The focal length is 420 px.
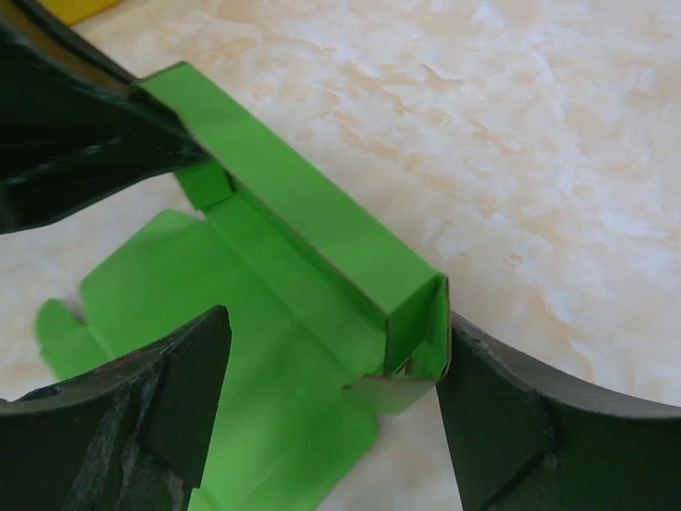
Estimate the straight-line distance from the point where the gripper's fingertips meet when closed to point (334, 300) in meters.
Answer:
0.052

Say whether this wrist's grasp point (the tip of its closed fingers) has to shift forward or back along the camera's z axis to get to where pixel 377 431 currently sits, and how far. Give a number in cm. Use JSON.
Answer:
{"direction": "forward", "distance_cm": 3.3}

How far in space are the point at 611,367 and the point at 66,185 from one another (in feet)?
0.762

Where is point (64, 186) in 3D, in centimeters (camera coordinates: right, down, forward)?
(-10.1, -2.6, 15.1)

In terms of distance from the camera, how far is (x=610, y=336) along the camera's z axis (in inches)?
7.22

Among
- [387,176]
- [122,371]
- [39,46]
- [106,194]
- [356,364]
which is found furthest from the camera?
[387,176]

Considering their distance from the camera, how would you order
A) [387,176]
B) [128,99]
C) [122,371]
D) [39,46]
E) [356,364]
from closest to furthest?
1. [122,371]
2. [39,46]
3. [128,99]
4. [356,364]
5. [387,176]

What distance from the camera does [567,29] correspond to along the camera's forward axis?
24.0 cm

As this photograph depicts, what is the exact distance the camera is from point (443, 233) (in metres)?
0.208

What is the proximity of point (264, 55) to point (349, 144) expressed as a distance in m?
0.088

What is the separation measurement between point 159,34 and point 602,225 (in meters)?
0.294

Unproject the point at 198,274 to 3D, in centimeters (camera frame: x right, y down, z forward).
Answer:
(-7.3, 0.8, 21.4)

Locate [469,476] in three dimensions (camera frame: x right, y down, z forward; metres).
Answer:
(0.032, 0.054, 0.102)

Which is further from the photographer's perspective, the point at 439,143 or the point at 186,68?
the point at 439,143

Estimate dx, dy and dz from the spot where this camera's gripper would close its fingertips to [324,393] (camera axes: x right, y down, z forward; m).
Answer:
(-0.004, 0.040, 0.038)

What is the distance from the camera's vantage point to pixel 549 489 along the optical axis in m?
0.067

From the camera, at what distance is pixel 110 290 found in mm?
217

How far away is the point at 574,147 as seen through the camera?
0.707ft

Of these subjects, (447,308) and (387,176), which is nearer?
(447,308)

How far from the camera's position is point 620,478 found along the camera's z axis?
0.054 meters

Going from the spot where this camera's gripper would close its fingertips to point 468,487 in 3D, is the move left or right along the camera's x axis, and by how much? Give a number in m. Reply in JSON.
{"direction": "right", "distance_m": 0.036}

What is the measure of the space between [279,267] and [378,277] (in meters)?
0.100

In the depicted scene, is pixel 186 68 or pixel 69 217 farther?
pixel 69 217

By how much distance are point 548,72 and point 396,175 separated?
106mm

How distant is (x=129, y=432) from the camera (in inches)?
2.87

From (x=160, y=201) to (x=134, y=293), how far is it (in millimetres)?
54

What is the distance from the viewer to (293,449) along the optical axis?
18.0 centimetres
